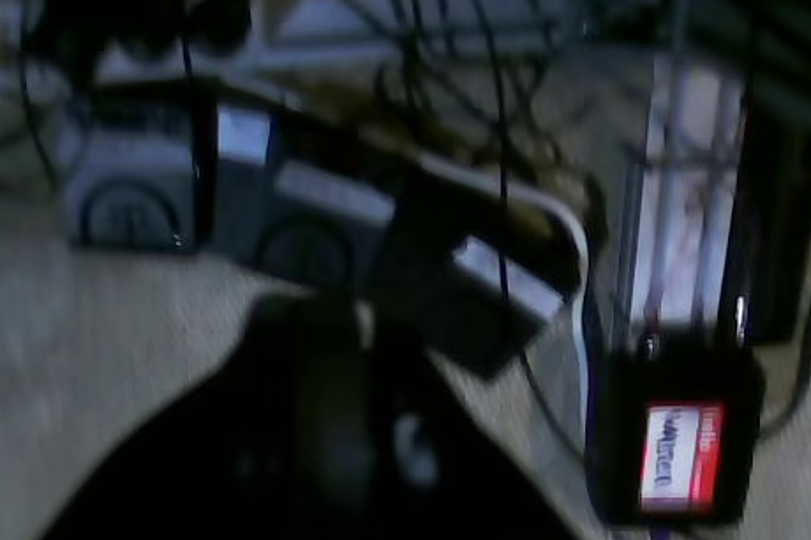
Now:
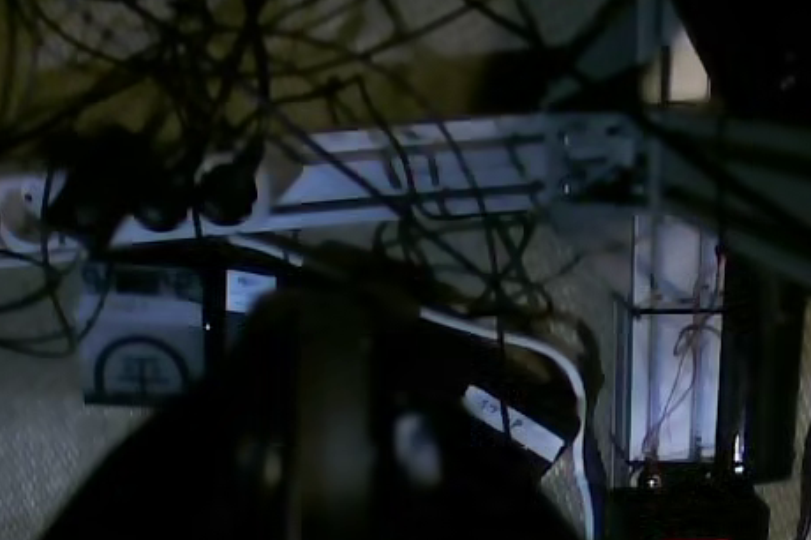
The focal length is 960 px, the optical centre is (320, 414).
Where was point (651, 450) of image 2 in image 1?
[652, 313]
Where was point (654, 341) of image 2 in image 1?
[665, 197]
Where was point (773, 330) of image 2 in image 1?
[789, 187]
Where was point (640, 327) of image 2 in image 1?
[651, 182]
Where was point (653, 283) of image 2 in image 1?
[668, 134]
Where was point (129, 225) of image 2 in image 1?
[114, 56]
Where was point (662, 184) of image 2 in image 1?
[688, 24]
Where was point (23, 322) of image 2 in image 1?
[4, 162]
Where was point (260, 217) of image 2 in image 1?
[254, 52]
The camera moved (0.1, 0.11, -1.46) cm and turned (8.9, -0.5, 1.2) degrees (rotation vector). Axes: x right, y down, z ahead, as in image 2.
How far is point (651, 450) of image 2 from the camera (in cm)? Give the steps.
Match in image 1: (652, 313)
Lens distortion: small
Without the rotation = (652, 313) rotated by (-8.9, 0.5, -1.2) degrees = (659, 455)
Parallax in x = 659 - 651 = 8 px, too small to triangulate
Depth by eye ≈ 62.5 cm
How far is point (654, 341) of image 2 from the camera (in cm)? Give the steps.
Match in image 1: (665, 197)
Lens distortion: small
Without the rotation = (665, 197) rotated by (-8.9, 0.5, -1.2) degrees = (663, 342)
Parallax in x = 663 - 654 = 9 px, too small to triangulate
Depth by eye ≈ 61.1 cm
